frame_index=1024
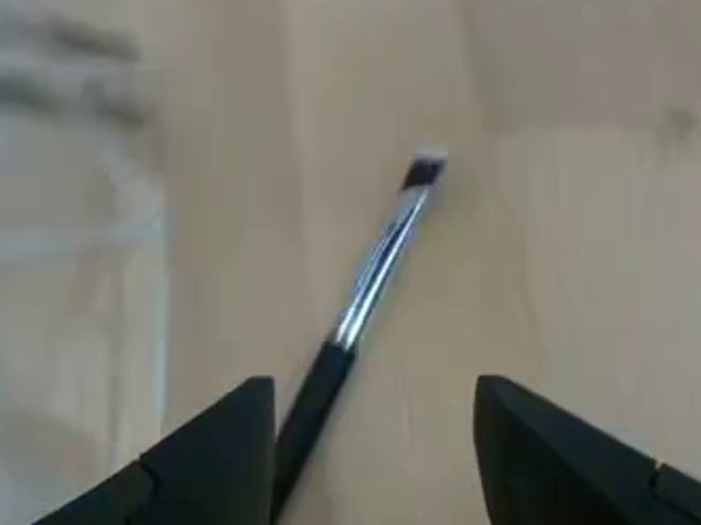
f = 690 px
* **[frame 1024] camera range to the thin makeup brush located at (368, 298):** 15.9 centimetres
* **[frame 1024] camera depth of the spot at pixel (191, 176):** 17.8 centimetres
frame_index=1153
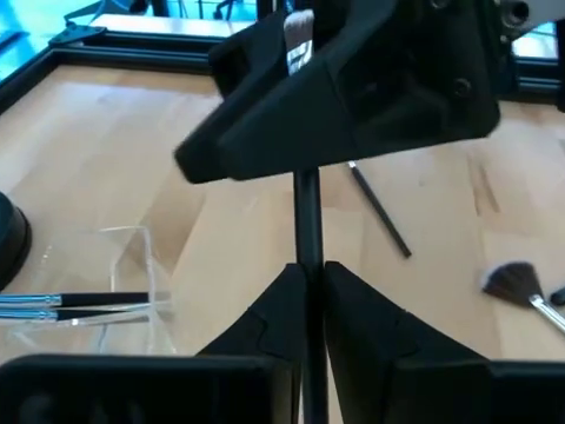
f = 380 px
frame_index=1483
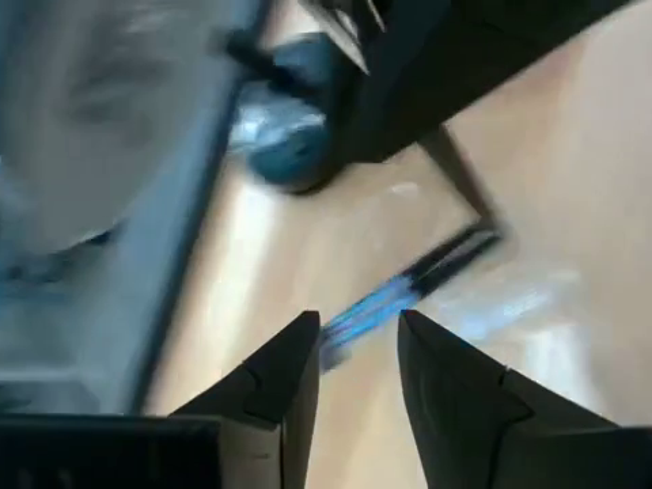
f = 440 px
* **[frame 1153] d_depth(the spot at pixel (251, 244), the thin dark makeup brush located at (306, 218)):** 21.3 centimetres
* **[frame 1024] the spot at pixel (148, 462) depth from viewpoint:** 7.2 centimetres
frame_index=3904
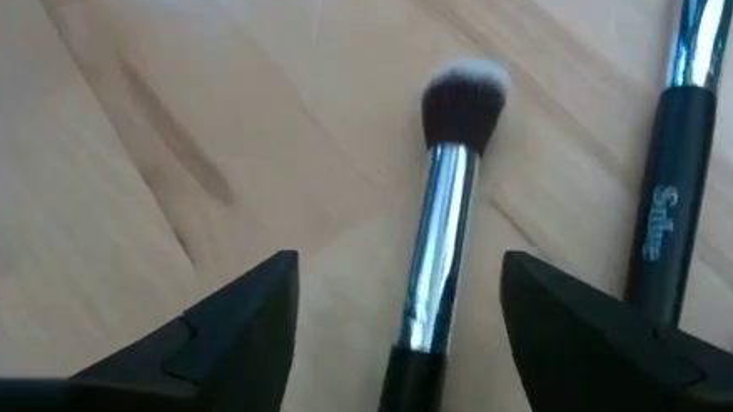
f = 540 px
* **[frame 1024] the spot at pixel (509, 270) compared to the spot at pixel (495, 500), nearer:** the spot at pixel (495, 500)
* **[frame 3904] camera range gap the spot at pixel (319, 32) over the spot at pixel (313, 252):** 3.1 centimetres
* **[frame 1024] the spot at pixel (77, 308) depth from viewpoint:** 16.4 centimetres
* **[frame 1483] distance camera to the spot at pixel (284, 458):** 6.0 centimetres
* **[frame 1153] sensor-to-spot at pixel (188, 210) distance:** 34.9 centimetres
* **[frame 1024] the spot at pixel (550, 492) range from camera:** 7.9 centimetres
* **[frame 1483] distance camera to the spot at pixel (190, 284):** 43.3 centimetres
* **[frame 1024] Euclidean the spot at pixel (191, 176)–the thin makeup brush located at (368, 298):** 5.9 centimetres
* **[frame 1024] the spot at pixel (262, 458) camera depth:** 8.2 centimetres
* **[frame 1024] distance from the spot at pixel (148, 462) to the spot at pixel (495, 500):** 5.1 centimetres
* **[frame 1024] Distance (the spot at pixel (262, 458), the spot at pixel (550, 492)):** 3.4 centimetres
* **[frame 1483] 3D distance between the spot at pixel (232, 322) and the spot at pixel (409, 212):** 18.7 centimetres
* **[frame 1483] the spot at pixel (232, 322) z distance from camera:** 38.2 centimetres
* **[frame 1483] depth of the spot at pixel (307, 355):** 7.7 centimetres
